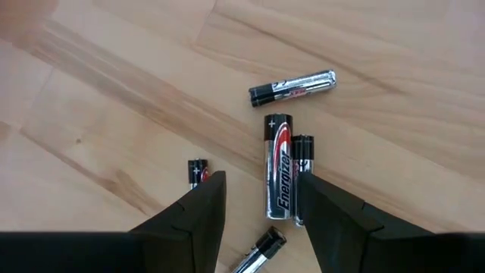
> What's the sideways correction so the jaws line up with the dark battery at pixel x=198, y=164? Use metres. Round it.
0.03 meters left
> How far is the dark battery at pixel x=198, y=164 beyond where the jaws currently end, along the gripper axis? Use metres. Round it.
~0.02 meters
